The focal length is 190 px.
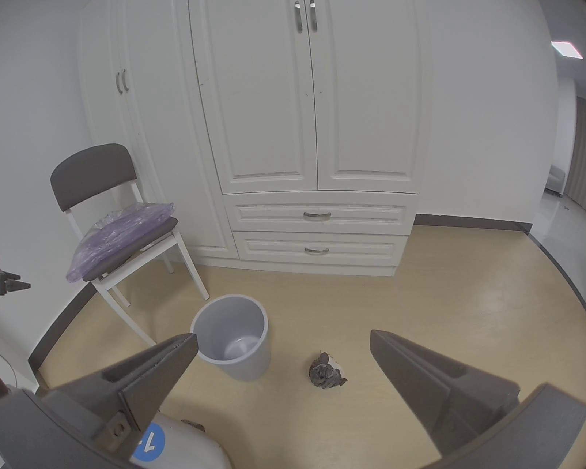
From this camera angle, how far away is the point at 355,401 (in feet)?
1.50

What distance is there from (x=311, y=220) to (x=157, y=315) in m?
0.87

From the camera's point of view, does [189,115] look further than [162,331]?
No

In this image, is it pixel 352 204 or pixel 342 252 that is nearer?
pixel 352 204

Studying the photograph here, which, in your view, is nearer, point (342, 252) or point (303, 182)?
point (303, 182)

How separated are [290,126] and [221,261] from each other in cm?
76.6

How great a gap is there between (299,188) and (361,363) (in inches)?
26.49

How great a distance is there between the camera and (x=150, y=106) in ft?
1.86

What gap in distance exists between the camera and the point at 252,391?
0.50m

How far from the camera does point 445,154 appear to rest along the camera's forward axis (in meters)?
1.02

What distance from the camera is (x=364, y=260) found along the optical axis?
0.85 meters

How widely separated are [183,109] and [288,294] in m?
0.90

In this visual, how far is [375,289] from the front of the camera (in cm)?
84.3

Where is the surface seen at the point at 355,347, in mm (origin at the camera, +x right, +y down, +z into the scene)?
(234, 411, 617)

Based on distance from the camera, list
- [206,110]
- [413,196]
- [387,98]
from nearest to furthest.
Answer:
[387,98], [206,110], [413,196]

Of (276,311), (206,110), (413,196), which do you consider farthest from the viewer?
(276,311)

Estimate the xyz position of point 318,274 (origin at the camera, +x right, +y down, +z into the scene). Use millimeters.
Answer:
(134, 202, 950)

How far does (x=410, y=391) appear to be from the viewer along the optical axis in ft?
0.18

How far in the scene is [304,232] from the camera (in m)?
0.81

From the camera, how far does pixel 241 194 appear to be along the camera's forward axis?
753mm

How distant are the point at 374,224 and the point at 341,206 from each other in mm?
159

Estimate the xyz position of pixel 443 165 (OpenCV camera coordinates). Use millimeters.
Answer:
(1029, -467, 1060)

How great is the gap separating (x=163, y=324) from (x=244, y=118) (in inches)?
36.89
